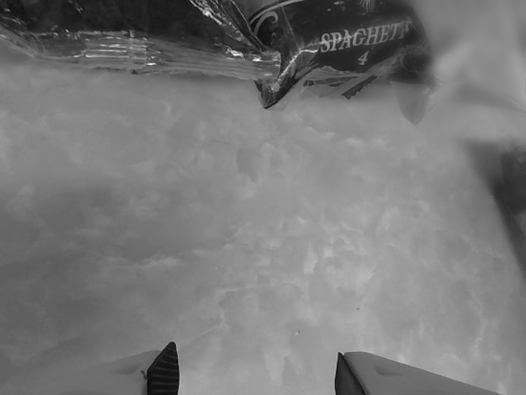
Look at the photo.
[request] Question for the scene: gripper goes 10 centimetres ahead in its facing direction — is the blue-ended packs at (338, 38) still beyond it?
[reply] No.
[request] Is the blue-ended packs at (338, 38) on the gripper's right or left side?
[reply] Right.
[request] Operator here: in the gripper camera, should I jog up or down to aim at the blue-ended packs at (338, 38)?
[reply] Up.
